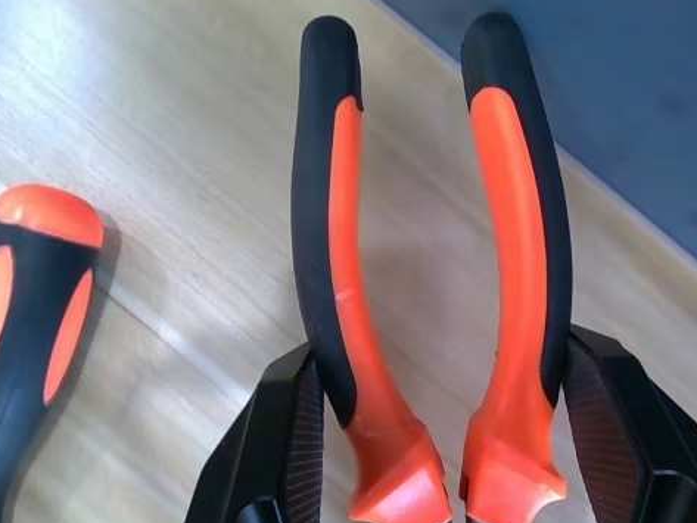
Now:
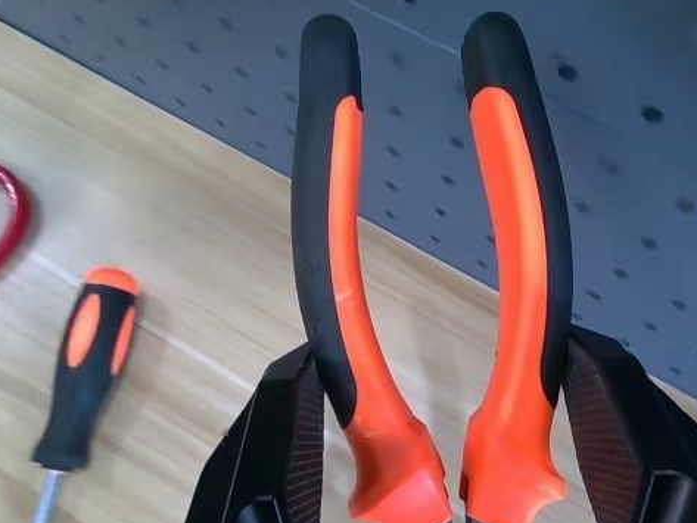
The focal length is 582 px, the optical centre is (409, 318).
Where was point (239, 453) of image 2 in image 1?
on the gripper
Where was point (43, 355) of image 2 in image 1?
out of view
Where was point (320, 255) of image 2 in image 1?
moved
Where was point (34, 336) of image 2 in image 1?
out of view
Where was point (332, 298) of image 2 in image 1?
moved
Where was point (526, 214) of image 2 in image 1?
moved
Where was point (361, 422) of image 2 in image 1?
moved
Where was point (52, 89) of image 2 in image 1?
out of view
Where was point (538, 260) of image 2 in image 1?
moved
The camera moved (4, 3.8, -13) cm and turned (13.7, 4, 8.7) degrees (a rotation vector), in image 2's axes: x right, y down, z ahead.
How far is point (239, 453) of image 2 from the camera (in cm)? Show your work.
Match in image 1: it moves with the camera, so can't triangulate
Estimated depth ~ 9.0 cm
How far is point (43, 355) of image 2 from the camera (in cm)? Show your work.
Match in image 1: out of view, so can't triangulate
Estimated depth ~ 25.5 cm
